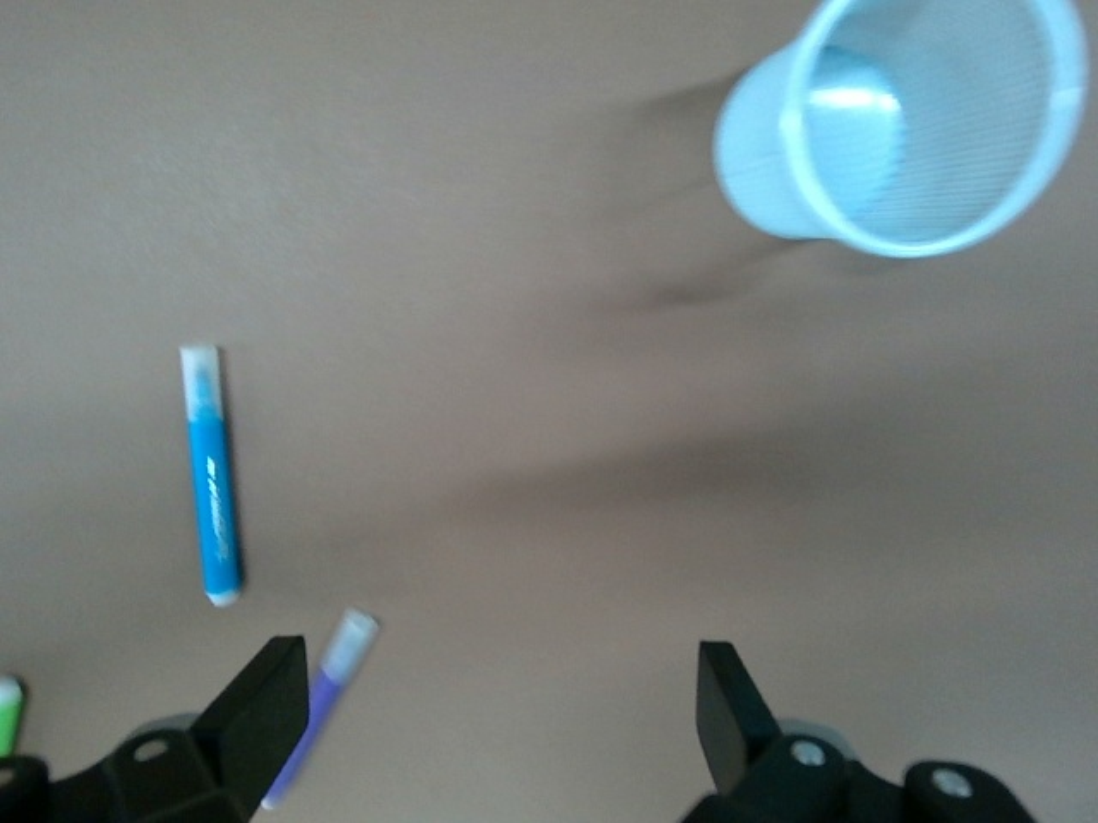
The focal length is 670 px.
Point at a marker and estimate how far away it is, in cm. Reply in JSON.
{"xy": [199, 359], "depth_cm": 31.4}
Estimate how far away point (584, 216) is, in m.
0.301
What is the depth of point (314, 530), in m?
0.341
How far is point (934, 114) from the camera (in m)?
0.263
